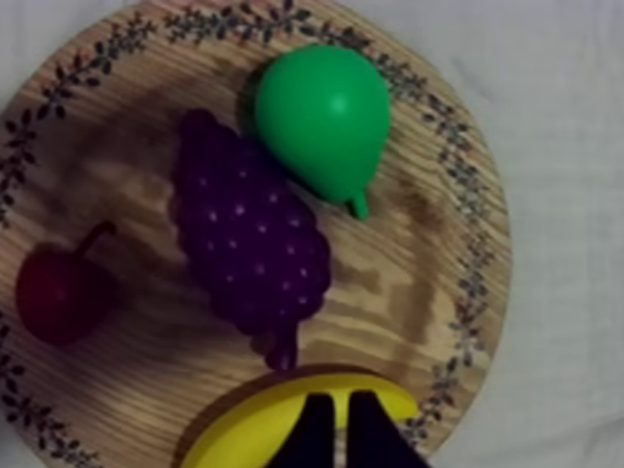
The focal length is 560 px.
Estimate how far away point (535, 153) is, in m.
0.344
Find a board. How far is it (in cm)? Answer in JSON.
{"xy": [429, 282], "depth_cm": 33.1}
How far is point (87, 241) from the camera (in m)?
0.272
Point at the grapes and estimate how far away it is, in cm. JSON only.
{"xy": [247, 239], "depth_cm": 25.9}
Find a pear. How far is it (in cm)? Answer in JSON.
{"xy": [321, 113], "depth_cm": 24.6}
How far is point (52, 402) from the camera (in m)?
0.291
